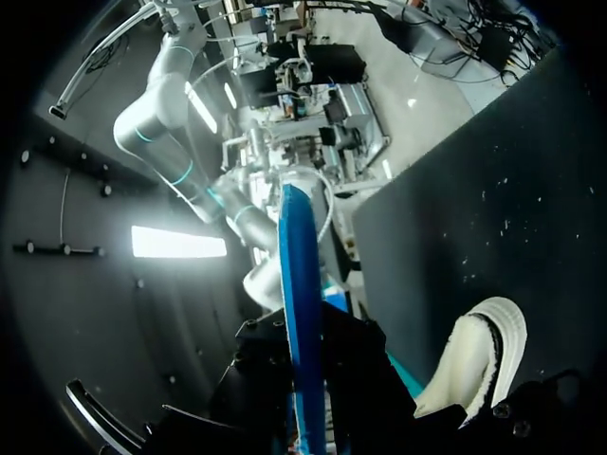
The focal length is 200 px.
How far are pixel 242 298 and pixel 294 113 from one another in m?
5.361

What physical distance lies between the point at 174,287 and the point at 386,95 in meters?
3.792

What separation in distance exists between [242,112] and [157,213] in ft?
18.609

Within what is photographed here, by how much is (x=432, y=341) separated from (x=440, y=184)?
0.246 metres

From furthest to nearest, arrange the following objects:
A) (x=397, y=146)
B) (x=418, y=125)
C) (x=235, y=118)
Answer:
(x=235, y=118) > (x=397, y=146) > (x=418, y=125)

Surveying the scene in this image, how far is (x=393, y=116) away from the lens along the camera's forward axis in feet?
4.369

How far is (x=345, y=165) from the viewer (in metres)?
3.085

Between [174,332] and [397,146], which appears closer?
[397,146]

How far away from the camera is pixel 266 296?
1.365 feet

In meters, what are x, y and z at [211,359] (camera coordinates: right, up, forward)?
(-2.127, -2.647, 3.247)

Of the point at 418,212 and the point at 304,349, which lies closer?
the point at 304,349

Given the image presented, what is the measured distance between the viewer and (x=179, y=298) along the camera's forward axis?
2.694m

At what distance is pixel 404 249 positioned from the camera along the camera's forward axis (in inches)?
12.96

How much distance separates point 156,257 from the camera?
164.9 centimetres

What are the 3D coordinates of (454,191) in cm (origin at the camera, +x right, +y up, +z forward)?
(15.5, 4.7, 17.5)

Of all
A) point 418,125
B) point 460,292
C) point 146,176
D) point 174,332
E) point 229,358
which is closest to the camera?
point 460,292

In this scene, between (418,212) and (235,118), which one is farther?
(235,118)

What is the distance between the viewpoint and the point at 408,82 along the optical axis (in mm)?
965

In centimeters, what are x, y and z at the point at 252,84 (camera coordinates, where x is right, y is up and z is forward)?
(-63.1, 159.0, 161.0)

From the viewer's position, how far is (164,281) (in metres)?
2.472

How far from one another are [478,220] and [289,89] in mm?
2295

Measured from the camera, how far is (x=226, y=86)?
197.43 inches

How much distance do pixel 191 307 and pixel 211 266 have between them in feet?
4.248
